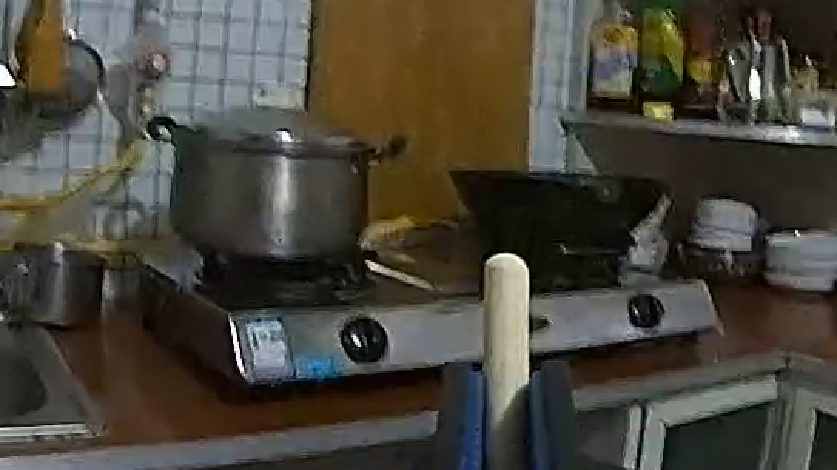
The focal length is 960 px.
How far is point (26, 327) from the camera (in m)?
1.05
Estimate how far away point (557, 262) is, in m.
1.30
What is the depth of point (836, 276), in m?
1.75
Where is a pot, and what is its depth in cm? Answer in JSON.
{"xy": [268, 184], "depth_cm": 105.1}
